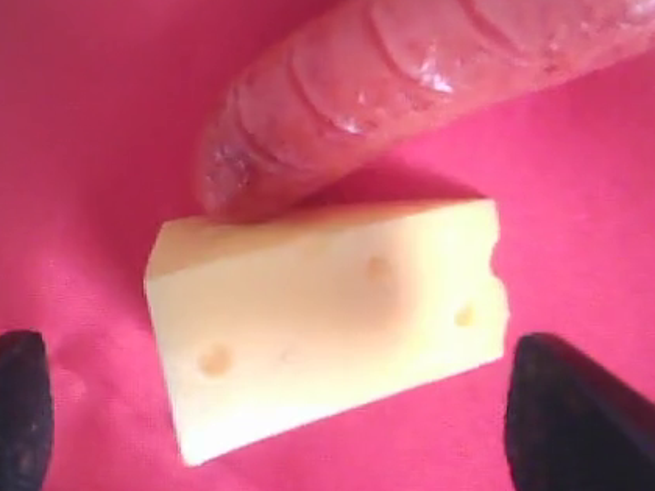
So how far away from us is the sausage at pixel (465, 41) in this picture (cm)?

12.3 cm.

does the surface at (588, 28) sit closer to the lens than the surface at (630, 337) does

Yes.

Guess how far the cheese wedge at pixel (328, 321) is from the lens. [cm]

13.8 cm.

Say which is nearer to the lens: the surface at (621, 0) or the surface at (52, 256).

The surface at (621, 0).

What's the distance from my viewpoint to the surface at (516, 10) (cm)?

11.9 cm.

